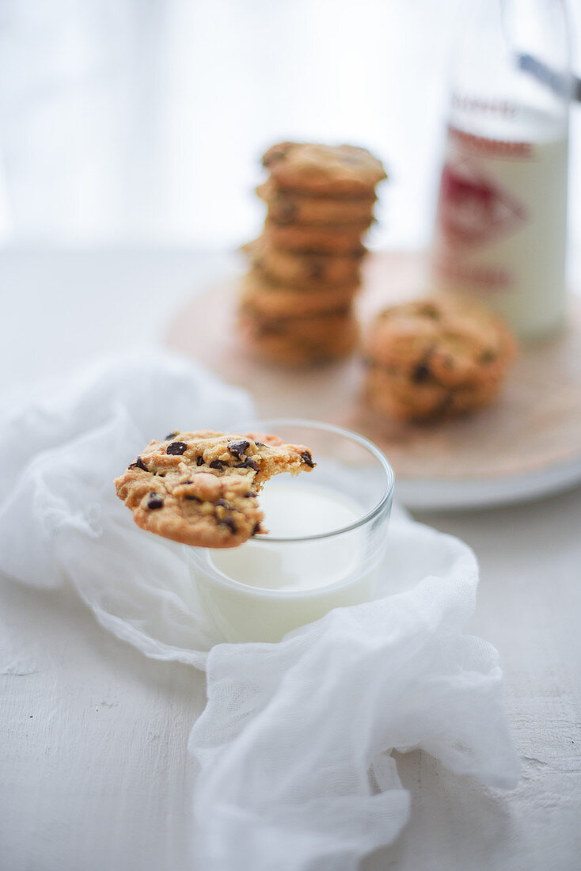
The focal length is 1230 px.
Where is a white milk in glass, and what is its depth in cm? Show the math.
Location: (506, 219)
Opposite edges: (499, 119), (518, 334)
Size in the image = √((518 − 499)² + (334 − 119)²) = 216 px
Real size ≈ 12.1 cm
Depth = focal length × real size ÷ size in the image = 1230 × 12.1 ÷ 216 = 68.9 cm
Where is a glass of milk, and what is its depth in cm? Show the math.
Location: (303, 539)
Opposite edges: (226, 640), (371, 443)
Size in the image = √((371 − 226)² + (640 − 443)²) = 245 px
Real size ≈ 9.7 cm
Depth = focal length × real size ÷ size in the image = 1230 × 9.7 ÷ 245 = 48.7 cm
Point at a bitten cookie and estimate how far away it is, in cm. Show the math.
Location: (206, 484)
Opposite edges: (126, 503), (312, 460)
Size in the image = √((312 − 126)² + (503 − 460)²) = 191 px
Real size ≈ 7.2 cm
Depth = focal length × real size ÷ size in the image = 1230 × 7.2 ÷ 191 = 46.4 cm
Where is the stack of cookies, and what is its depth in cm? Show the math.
Location: (309, 252)
Opposite edges: (288, 363), (328, 146)
Size in the image = √((328 − 288)² + (363 − 146)²) = 221 px
Real size ≈ 11.8 cm
Depth = focal length × real size ÷ size in the image = 1230 × 11.8 ÷ 221 = 65.7 cm
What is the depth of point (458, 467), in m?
0.605
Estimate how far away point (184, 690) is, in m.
0.496
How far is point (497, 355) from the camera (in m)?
0.639
